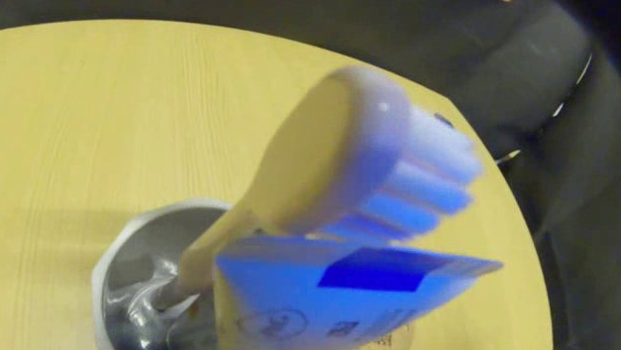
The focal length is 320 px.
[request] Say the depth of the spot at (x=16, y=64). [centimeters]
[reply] 25.4 centimeters
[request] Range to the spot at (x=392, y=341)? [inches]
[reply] 9.5 inches
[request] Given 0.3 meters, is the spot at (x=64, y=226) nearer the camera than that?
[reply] yes
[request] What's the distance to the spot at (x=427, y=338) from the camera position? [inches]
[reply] 10.5 inches
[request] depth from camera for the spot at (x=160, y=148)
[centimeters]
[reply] 25.9 centimeters
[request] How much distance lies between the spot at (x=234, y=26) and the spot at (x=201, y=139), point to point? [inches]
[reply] 14.7 inches
